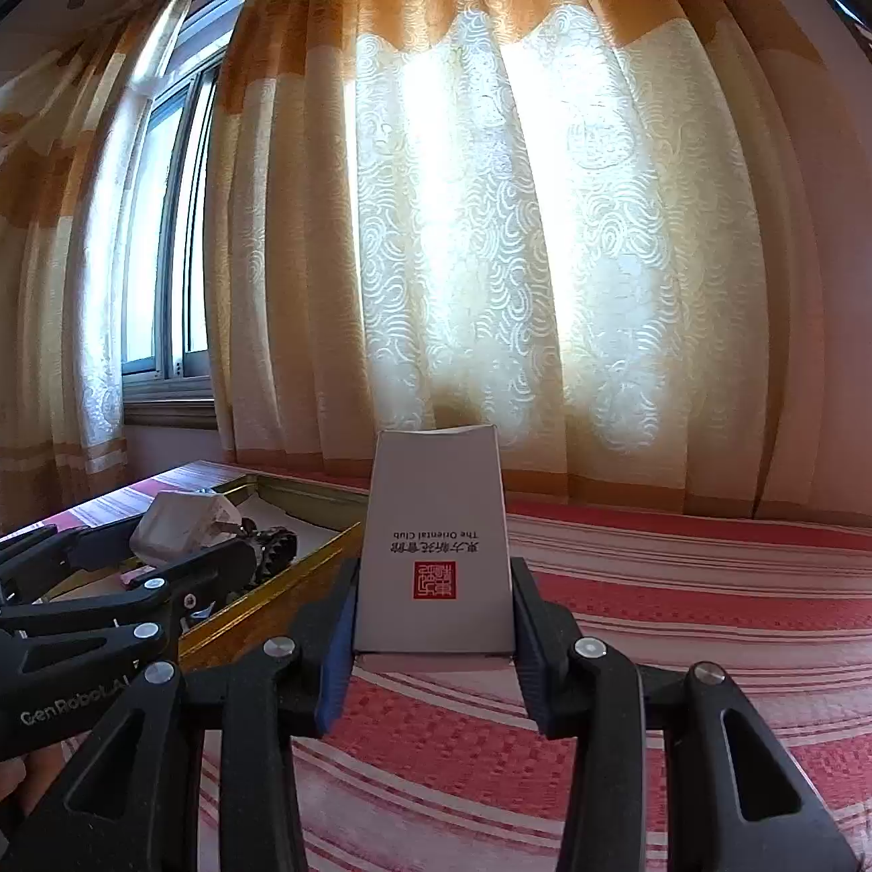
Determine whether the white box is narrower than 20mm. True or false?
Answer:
False
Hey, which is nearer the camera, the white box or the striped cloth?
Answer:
The white box
